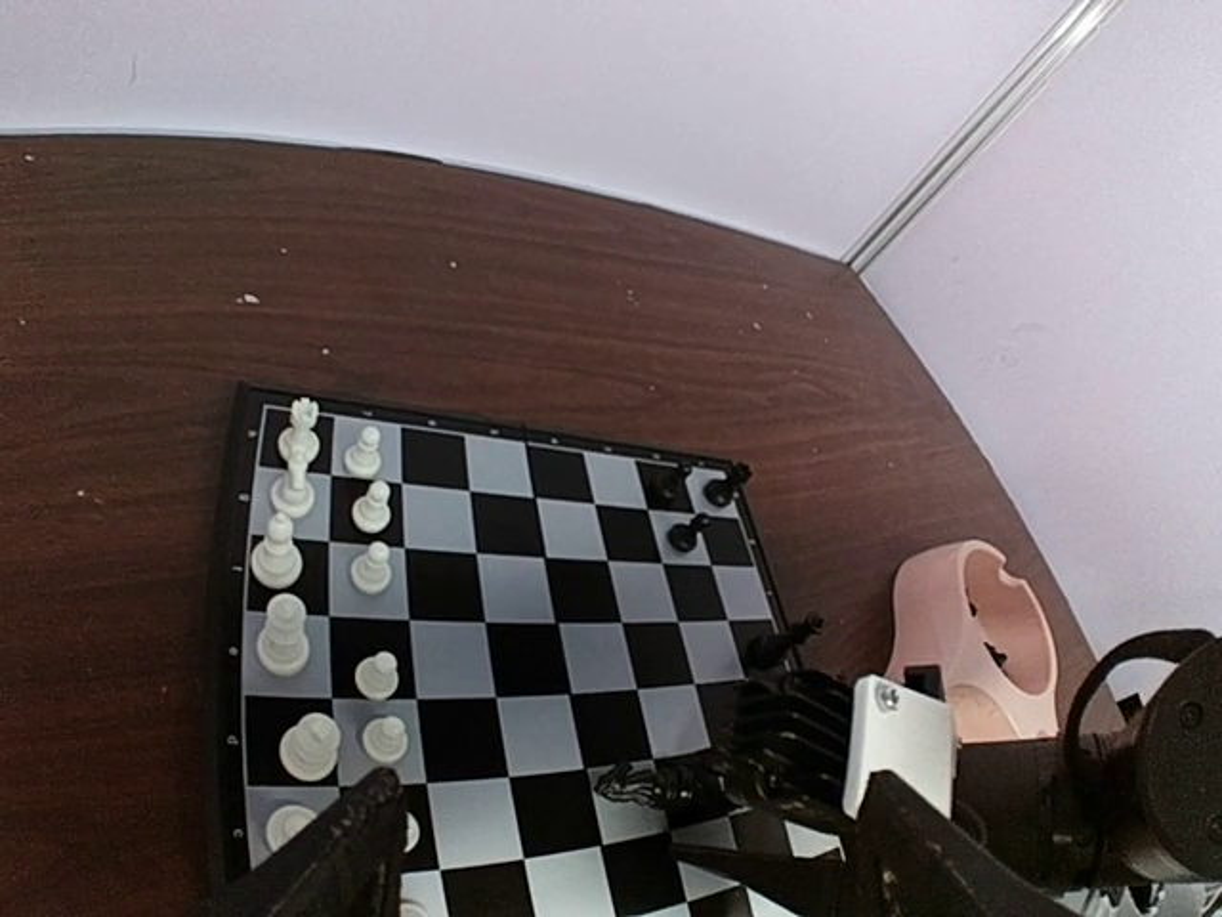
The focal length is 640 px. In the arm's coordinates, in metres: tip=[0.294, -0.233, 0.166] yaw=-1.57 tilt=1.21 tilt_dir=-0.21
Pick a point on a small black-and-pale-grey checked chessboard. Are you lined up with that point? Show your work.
Small black-and-pale-grey checked chessboard: pixel (566, 648)
Spot straight below the gripper: (435, 869)
Offset right in the image ≈ 0.042 m
Offset up in the image ≈ 0.098 m
Image right, in the arm's axes = (cos(yaw), sin(yaw)) = (cos(-1.57), sin(-1.57)) = (0.001, -1.000)
Image up, in the arm's axes = (-sin(yaw), cos(yaw)) = (1.000, 0.001)
Move = offset right * image right + offset up * image up = 0.042 * (0.001, -1.000) + 0.098 * (1.000, 0.001) = (0.098, -0.042) m
New position = tip + move = (0.294, -0.233) + (0.098, -0.042) = (0.392, -0.275) m
Distance to move = sqrt(0.098^2 + (-0.042)^2) = 0.107 m
Lined up (within 0.02 m)? 0.107 >= 0.02, so no
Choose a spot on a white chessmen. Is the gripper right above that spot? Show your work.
White chessmen: pixel (273, 558)
Spot straight below the gripper: (435, 869)
Offset right in the image ≈ -0.081 m
Offset up in the image ≈ 0.091 m
Image right, in the arm's axes = (cos(yaw), sin(yaw)) = (cos(-1.57), sin(-1.57)) = (0.001, -1.000)
Image up, in the arm's axes = (-sin(yaw), cos(yaw)) = (1.000, 0.001)
Move = offset right * image right + offset up * image up = -0.081 * (0.001, -1.000) + 0.091 * (1.000, 0.001) = (0.091, 0.081) m
New position = tip + move = (0.294, -0.233) + (0.091, 0.081) = (0.385, -0.152) m
Distance to move = sqrt(0.091^2 + 0.081^2) = 0.122 m
Lined up (within 0.02 m)? 0.122 >= 0.02, so no
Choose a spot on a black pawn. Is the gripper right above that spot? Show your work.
Black pawn: pixel (684, 535)
Spot straight below the gripper: (435, 869)
Offset right in the image ≈ 0.098 m
Offset up in the image ≈ 0.172 m
Image right, in the arm's axes = (cos(yaw), sin(yaw)) = (cos(-1.57), sin(-1.57)) = (0.001, -1.000)
Image up, in the arm's axes = (-sin(yaw), cos(yaw)) = (1.000, 0.001)
Move = offset right * image right + offset up * image up = 0.098 * (0.001, -1.000) + 0.172 * (1.000, 0.001) = (0.172, -0.098) m
New position = tip + move = (0.294, -0.233) + (0.172, -0.098) = (0.466, -0.331) m
Distance to move = sqrt(0.172^2 + (-0.098)^2) = 0.198 m
Lined up (within 0.02 m)? 0.198 >= 0.02, so no
